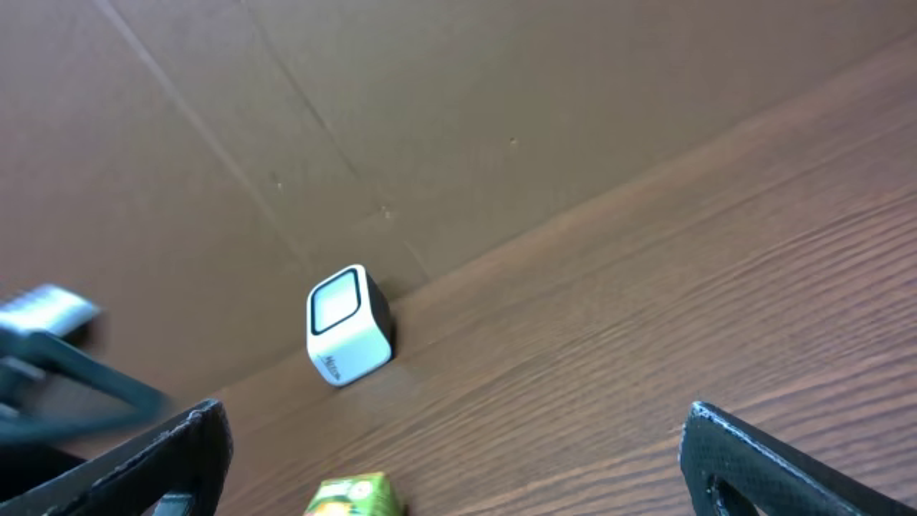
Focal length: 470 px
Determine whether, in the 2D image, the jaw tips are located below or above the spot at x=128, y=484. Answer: above
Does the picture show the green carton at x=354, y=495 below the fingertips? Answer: yes
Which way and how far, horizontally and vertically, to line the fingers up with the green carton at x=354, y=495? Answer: left: 7.0 cm, down: 21.1 cm
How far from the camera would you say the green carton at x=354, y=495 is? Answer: 31.8 cm
